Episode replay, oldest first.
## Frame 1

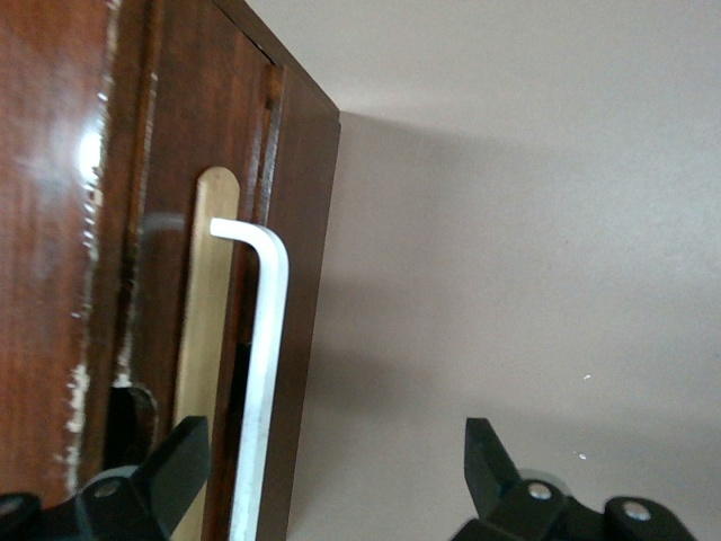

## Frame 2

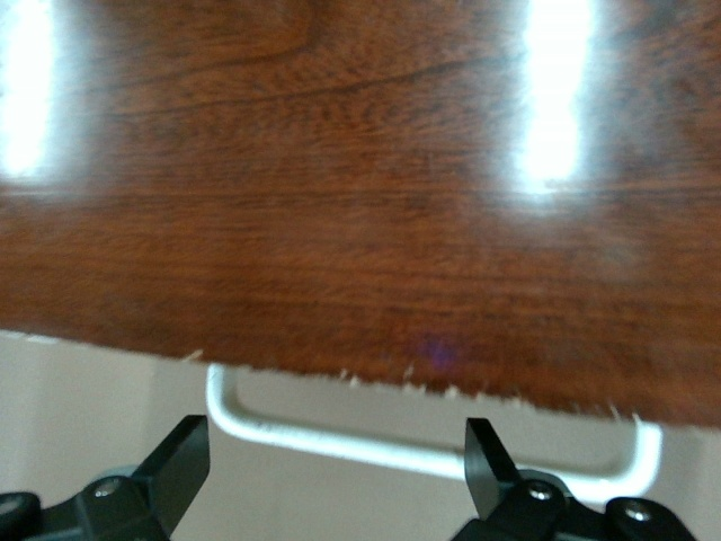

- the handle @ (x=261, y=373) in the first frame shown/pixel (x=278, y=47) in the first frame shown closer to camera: The handle @ (x=261, y=373) in the first frame shown.
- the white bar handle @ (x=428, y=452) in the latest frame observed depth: 6.5 inches.
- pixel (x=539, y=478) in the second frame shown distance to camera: 4.6 inches.
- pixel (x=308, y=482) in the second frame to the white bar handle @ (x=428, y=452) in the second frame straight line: 7.6 inches.
